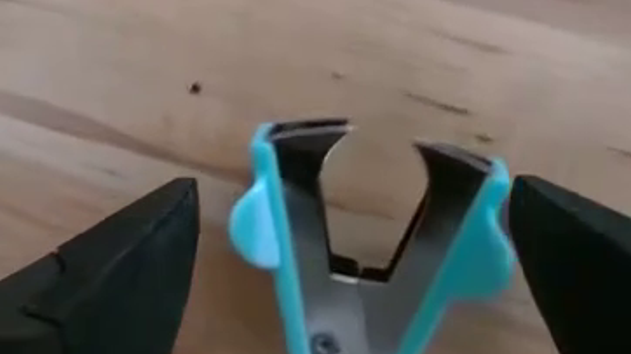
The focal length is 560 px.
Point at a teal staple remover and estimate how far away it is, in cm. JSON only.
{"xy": [359, 311], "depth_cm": 10.1}
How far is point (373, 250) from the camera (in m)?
0.115
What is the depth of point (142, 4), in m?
0.118
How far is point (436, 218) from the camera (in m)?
0.095
